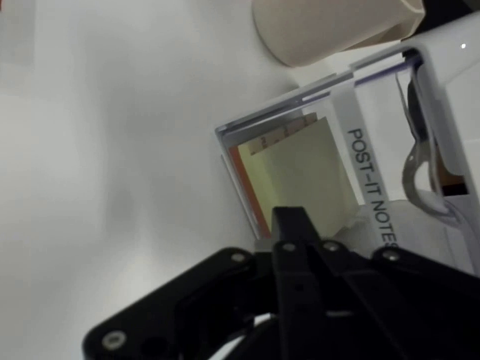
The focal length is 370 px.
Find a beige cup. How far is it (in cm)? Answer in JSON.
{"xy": [310, 29], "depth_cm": 25.9}
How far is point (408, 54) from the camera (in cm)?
15.9
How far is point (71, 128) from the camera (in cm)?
18.6
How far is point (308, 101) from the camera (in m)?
0.201
